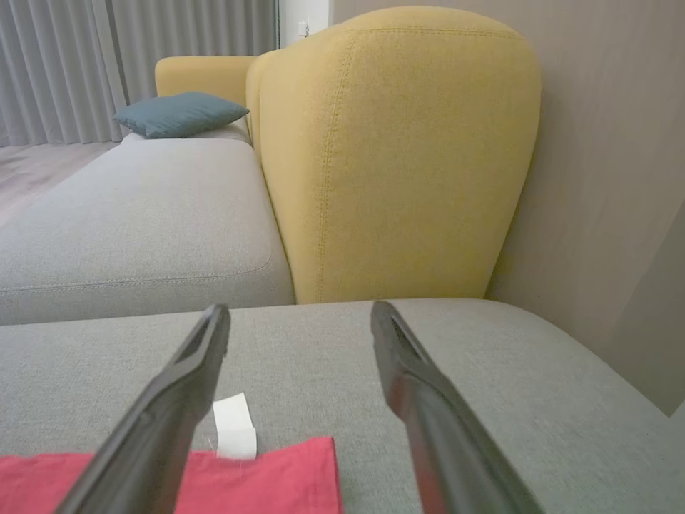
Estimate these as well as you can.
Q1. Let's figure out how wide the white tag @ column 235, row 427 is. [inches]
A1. 1.0in.

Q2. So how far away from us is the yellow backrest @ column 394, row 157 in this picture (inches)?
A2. 16.7in.

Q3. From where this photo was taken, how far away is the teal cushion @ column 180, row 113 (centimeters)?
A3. 146.6cm.

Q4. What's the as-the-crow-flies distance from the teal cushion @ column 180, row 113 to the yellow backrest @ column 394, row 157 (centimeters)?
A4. 132.9cm.

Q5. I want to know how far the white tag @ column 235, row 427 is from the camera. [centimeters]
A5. 25.1cm.

